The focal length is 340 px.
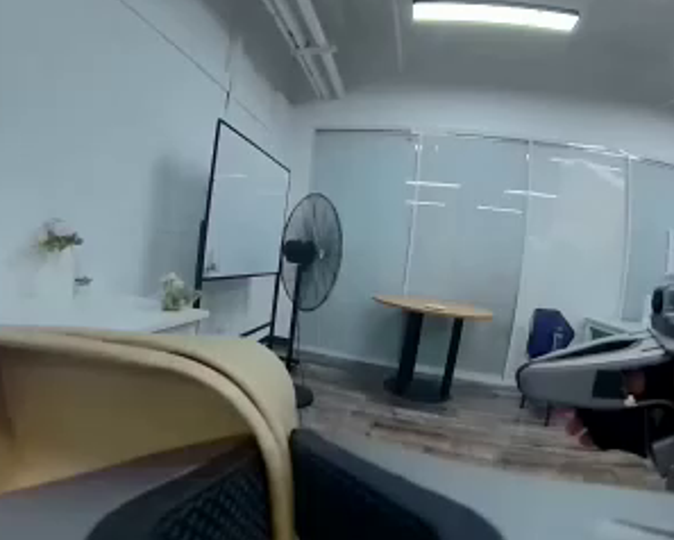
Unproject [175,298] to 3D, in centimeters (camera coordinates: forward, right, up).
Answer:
(119.3, -60.3, -10.9)

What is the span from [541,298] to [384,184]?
6.387 ft

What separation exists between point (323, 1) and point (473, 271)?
289.2cm

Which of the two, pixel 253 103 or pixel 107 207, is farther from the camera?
pixel 253 103

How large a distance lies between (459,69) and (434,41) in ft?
1.405

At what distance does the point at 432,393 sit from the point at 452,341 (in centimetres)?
47.5

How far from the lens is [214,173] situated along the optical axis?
173.9 cm

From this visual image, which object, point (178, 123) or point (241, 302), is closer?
point (178, 123)

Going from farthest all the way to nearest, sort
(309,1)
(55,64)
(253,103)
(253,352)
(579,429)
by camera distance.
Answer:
(253,103) → (309,1) → (55,64) → (579,429) → (253,352)

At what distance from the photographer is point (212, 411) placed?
11.6 cm

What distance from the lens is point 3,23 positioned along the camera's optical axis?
2.214 feet

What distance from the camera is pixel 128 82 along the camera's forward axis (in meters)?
1.339

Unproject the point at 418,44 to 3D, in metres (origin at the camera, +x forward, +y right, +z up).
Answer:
(3.416, 0.973, 2.490)

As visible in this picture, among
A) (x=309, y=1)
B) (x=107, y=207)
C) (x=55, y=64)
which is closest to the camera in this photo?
(x=55, y=64)

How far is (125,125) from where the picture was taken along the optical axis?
1.382 m

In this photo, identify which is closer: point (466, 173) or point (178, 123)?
point (178, 123)

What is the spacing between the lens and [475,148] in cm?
335.4

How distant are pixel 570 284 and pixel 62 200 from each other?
4.064 m

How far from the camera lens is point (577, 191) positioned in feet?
10.460

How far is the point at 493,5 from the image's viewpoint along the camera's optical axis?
202.2cm

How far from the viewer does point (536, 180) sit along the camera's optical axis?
3258 millimetres

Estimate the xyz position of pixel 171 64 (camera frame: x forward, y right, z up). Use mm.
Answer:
(1630, -911, 1190)

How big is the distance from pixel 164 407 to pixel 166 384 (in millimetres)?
10
